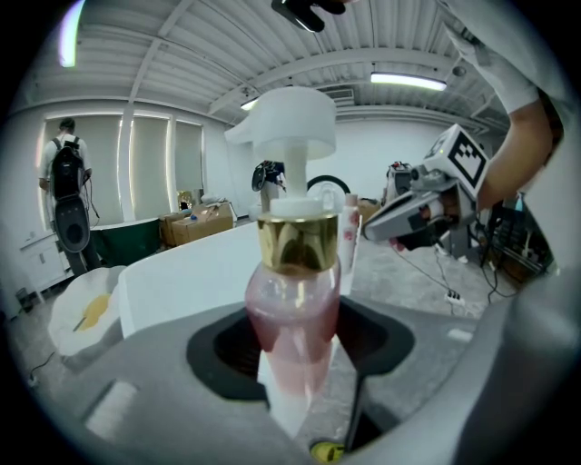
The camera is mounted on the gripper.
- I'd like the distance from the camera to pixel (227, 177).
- 3.25 m
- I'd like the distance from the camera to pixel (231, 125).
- 2.96 m
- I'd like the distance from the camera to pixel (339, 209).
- 3.12 m
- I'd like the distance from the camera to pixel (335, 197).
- 3.09 m
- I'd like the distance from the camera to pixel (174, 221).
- 1.68 m
